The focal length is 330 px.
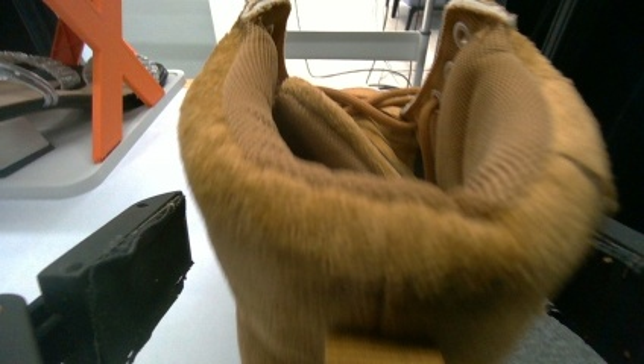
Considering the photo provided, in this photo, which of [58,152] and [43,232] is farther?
[58,152]

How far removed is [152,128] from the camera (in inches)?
13.62

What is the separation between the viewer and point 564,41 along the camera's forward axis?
94.8 cm

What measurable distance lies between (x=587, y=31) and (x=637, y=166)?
0.397 m

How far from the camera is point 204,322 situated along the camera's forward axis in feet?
0.584

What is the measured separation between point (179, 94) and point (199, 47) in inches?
53.27

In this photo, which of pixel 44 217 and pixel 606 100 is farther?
pixel 606 100

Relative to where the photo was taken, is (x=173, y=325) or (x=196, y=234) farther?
(x=196, y=234)

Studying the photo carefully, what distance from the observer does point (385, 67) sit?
2228 mm

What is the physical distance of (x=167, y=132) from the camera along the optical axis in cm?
33.8

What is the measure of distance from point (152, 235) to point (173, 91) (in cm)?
39.1

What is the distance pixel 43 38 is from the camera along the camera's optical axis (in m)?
1.259

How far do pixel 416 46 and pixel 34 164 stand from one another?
1686mm

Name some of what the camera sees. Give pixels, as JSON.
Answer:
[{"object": "padded collar", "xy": [395, 205]}]

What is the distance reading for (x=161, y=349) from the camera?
167 mm

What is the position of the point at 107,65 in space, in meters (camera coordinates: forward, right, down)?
(0.280, -0.183, -0.099)

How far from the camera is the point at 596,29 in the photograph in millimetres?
909

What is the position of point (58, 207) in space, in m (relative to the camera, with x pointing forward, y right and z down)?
(0.251, -0.201, 0.020)
